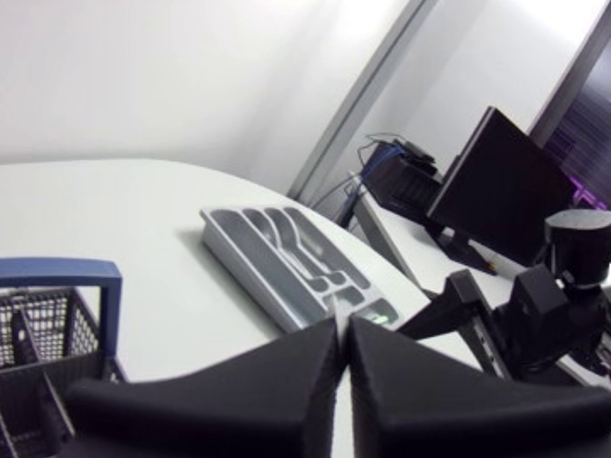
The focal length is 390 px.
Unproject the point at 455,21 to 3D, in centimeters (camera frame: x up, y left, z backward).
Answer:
(119.3, -82.8, -185.3)

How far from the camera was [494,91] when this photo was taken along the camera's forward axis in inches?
76.76

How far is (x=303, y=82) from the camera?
1133 millimetres

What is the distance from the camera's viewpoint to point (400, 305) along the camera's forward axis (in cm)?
86.6

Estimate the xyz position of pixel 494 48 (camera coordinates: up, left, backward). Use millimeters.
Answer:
(1068, -1084, -1890)

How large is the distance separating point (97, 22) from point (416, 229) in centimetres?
128.3

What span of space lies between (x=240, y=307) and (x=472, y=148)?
963mm

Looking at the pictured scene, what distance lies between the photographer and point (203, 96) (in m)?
0.86

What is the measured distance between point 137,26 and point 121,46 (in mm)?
47

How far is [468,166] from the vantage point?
121.1cm

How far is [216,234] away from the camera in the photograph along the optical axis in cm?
63.6

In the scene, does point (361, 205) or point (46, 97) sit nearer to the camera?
point (46, 97)

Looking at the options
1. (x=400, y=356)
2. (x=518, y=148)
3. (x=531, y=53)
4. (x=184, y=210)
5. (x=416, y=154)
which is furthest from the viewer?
(x=531, y=53)

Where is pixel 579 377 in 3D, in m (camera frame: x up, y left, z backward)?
(-0.535, -0.958, -1.043)

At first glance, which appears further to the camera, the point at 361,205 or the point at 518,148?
the point at 361,205

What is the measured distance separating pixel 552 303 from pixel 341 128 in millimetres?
841

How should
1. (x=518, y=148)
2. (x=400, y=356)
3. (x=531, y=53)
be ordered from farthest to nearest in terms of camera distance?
(x=531, y=53), (x=518, y=148), (x=400, y=356)

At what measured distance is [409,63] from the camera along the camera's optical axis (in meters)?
1.80

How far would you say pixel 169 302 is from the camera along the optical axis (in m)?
0.52

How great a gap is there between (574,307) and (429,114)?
208.2cm

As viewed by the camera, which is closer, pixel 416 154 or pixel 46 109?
pixel 46 109

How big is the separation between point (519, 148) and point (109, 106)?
129.1cm

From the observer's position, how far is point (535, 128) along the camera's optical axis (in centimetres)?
193.2
